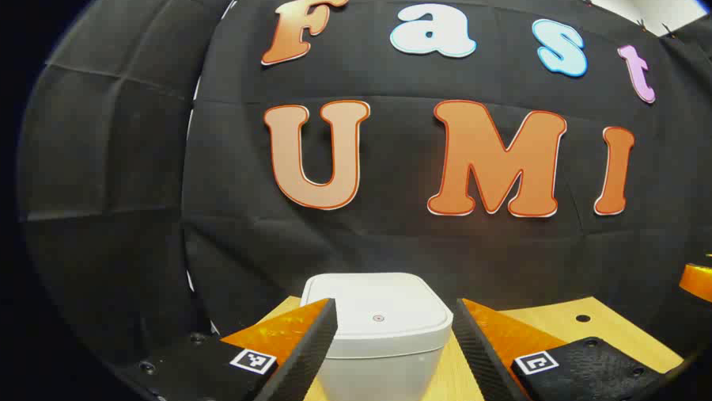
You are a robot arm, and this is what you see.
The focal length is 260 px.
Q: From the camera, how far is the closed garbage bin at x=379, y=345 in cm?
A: 27.4 centimetres
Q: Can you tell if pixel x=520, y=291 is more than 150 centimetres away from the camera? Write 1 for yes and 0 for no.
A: 0
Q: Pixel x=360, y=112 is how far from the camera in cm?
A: 60.4 centimetres
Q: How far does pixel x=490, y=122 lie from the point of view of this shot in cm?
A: 54.0 centimetres
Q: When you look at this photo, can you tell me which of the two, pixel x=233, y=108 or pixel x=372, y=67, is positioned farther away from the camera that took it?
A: Pixel x=233, y=108
